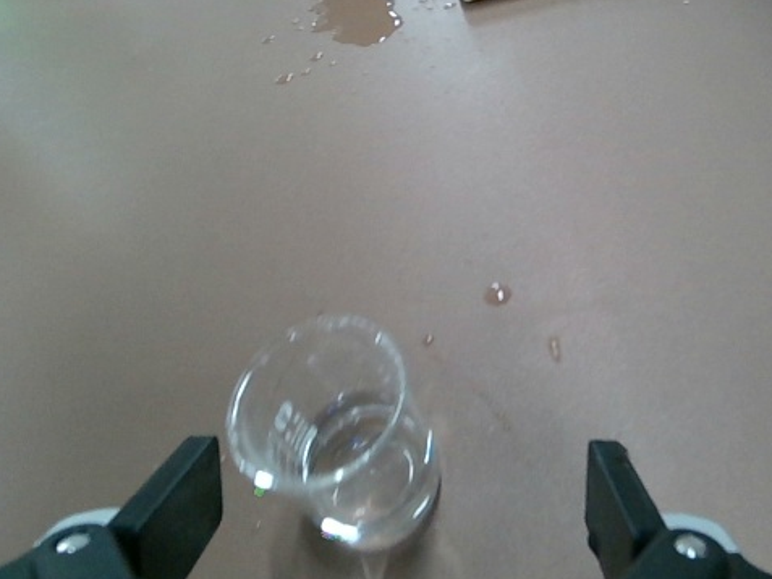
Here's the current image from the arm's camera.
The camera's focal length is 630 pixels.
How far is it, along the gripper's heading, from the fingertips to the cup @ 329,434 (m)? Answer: Something like 0.053 m.
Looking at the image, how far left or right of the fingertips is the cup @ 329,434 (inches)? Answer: 1.2 in left.
